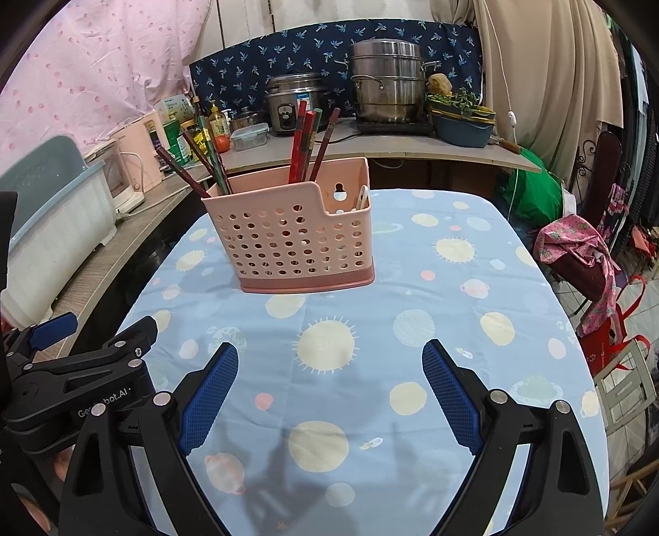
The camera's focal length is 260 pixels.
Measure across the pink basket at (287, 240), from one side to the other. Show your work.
Real size ≈ 16.0 cm
Edges: (283, 167), (298, 292)
Apparent size = √((298 - 283)² + (292 - 167)²) = 126 px
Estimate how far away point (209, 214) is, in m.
0.265
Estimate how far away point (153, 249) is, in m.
0.595
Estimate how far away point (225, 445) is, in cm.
19.3
